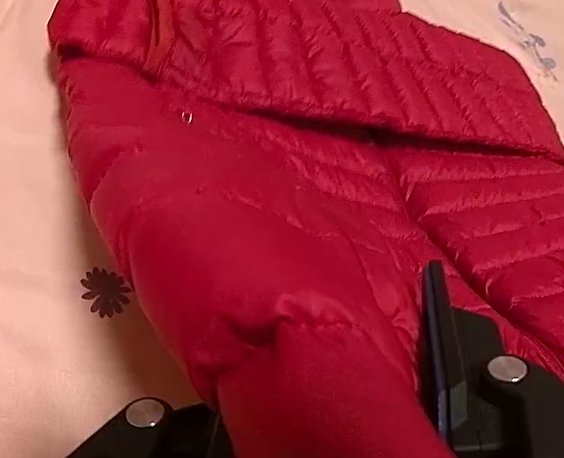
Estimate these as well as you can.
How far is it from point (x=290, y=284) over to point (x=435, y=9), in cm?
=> about 67.8 cm
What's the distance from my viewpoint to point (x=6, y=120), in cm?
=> about 27.4 cm
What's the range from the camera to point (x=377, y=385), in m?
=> about 0.073 m
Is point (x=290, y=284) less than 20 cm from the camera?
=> yes
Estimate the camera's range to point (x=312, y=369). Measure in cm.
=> about 7.3 cm
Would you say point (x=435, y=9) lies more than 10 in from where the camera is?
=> yes
